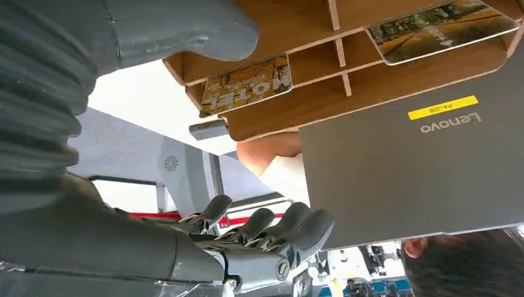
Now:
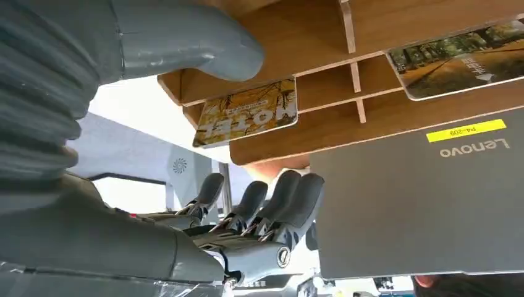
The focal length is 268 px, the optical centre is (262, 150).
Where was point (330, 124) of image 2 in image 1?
[319, 99]
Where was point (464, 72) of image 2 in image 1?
[430, 40]
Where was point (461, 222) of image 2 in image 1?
[441, 189]
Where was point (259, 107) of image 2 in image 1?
[257, 81]
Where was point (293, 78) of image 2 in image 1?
[285, 55]
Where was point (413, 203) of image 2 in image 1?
[398, 175]
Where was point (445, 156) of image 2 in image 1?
[425, 131]
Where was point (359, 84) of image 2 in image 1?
[344, 59]
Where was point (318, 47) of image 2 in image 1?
[307, 26]
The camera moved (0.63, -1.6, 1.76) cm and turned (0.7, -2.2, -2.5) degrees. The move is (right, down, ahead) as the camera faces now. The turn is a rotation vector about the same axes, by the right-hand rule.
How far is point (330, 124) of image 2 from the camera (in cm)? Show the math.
Match in image 1: (319, 99)
Lens distortion: small
With the camera's turn undone = (319, 99) rotated by (-0.7, 2.2, 2.5) degrees = (332, 105)
Disparity in y = 105 − 124 = -19 px
Pixels from centre = 105 − 150 = -45 px
Depth = (focal length × move down − pixels from centre × move ahead) / disparity = (268 × (-1.6) − (-45) × 1.76) / (-19) = (-428.8 − (-79.2)) / (-19) = -349.6 / (-19) = 18.4 cm
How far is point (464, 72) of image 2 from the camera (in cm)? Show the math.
Match in image 1: (430, 40)
Lens distortion: small
With the camera's turn undone = (430, 40) rotated by (-0.7, 2.2, 2.5) degrees = (449, 49)
Disparity in y = 49 − 72 = -23 px
Pixels from centre = 49 − 150 = -101 px
Depth = (focal length × move down − pixels from centre × move ahead) / disparity = (268 × (-1.6) − (-101) × 1.76) / (-23) = (-428.8 − (-177.76)) / (-23) = -251.04 / (-23) = 10.9 cm
